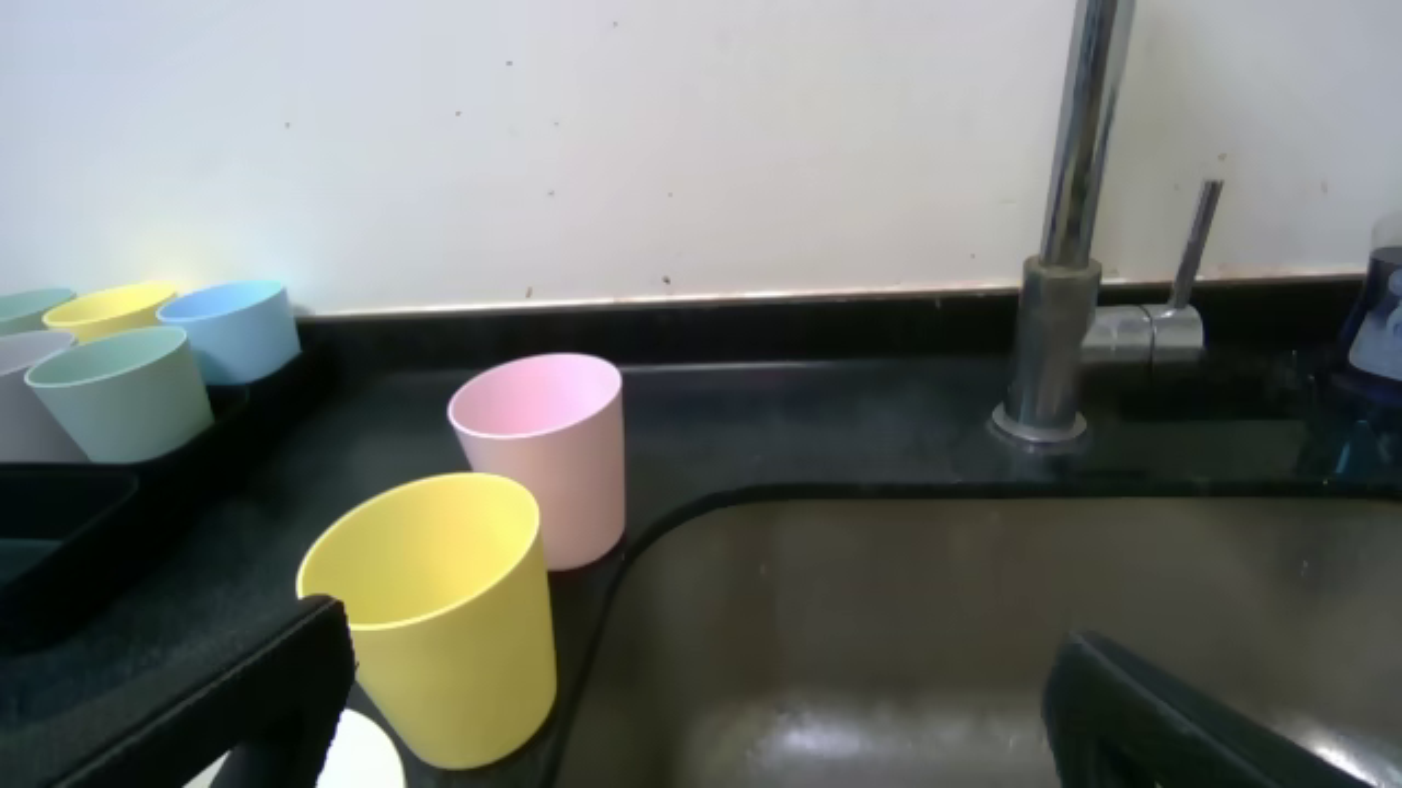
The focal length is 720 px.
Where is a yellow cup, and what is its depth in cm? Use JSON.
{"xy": [430, 559], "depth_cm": 26.9}
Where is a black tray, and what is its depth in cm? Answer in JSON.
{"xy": [95, 522], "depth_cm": 33.6}
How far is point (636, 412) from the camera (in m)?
0.46
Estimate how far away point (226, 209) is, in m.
0.51
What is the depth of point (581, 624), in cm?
30.3
